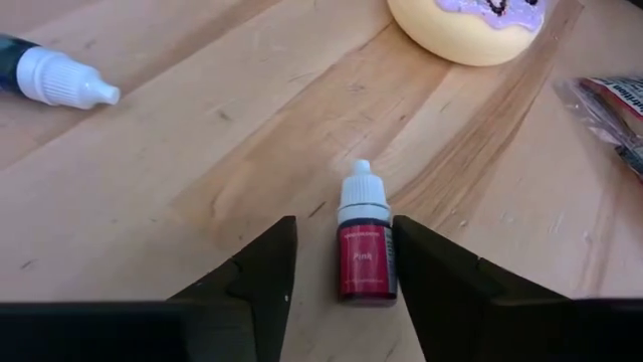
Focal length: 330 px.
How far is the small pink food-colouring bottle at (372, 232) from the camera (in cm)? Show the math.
Real size ≈ 1.8 cm
Opposite edges: (336, 234), (392, 232)
Size in pixels = √((392 − 336)² + (234 − 232)²) = 56 px
Depth = focal length × real size ÷ size in pixels = 330 × 1.8 ÷ 56 = 10.6 cm
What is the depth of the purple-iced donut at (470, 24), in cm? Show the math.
Real size ≈ 6.4 cm
Opposite edges: (405, 33), (539, 33)
Size in pixels = 539 − 405 = 134 px
Depth = focal length × real size ÷ size in pixels = 330 × 6.4 ÷ 134 = 15.8 cm
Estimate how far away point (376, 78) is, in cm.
15.1
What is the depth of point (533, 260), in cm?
12.7
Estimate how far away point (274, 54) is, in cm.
14.4
